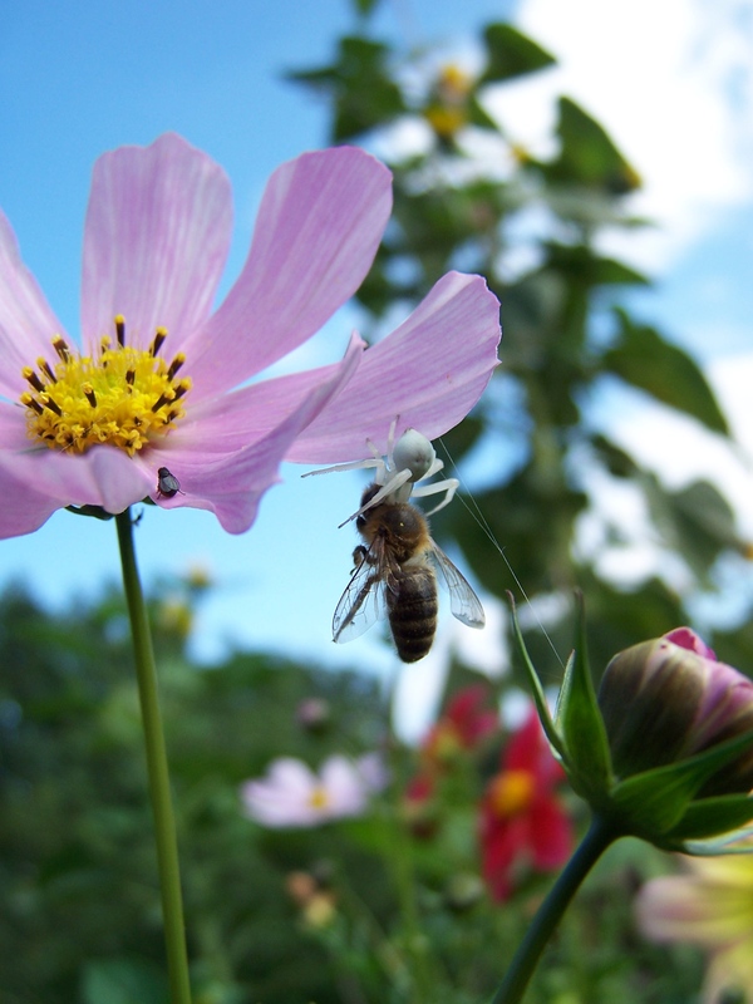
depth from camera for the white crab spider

10.4 cm

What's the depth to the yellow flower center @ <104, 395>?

12.6 cm

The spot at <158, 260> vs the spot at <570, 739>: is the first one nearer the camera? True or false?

False

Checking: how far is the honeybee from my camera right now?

11.8 cm

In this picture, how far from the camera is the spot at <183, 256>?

13.1 cm

